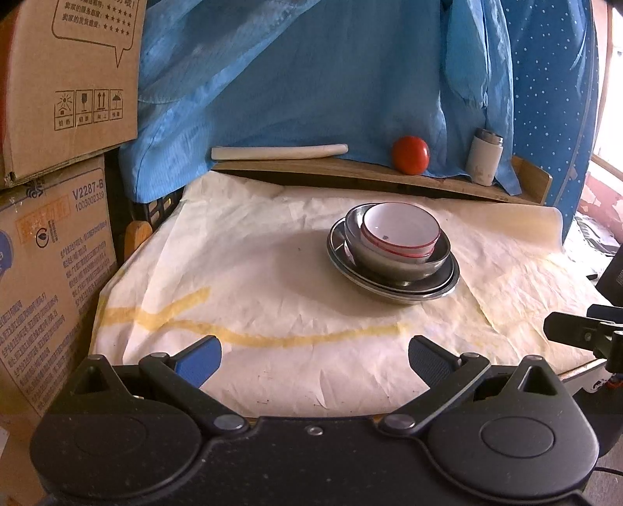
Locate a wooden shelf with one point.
[351, 171]

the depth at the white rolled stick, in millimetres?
~443 millimetres

